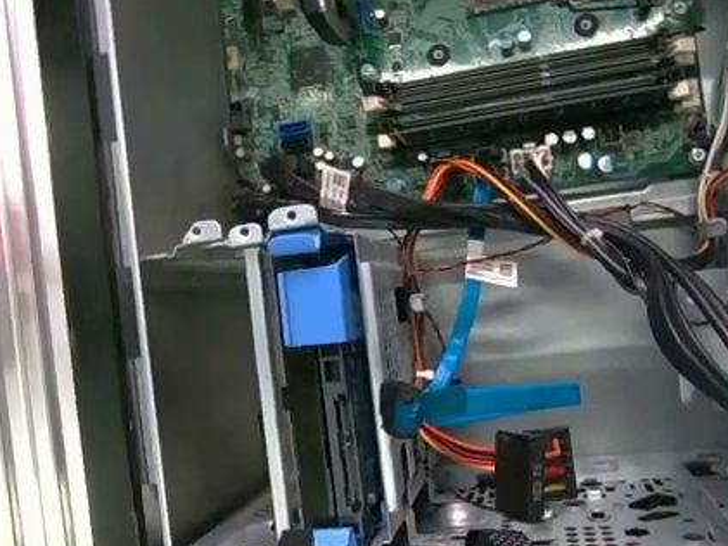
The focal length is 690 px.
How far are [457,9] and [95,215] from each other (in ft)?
0.74

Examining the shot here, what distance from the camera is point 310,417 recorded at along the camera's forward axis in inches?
9.39

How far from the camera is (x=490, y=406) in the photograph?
0.652 ft

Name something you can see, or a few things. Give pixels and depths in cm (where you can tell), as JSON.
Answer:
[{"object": "blue flat cable", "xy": [488, 399]}, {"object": "disk", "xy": [319, 306], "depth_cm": 23.4}, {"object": "black power plug", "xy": [528, 470], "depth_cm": 19.0}]

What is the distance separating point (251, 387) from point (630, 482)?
202mm

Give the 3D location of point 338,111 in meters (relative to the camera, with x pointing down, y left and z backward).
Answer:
(-0.088, 0.014, -0.379)

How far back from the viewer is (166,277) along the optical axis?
279 mm

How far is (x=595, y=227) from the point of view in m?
0.30

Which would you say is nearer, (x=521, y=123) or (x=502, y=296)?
(x=521, y=123)

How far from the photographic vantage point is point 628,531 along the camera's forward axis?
27.7 centimetres

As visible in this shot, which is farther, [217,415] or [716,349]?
[217,415]

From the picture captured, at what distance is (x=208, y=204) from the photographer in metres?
0.33

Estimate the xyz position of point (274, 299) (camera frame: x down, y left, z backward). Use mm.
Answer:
(10, 32, -243)

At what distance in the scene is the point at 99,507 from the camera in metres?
0.23

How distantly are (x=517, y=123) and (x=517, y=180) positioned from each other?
1.19 inches

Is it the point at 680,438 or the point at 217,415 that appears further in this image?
the point at 680,438

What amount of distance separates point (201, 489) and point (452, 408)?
0.15 m

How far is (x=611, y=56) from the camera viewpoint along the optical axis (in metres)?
0.34
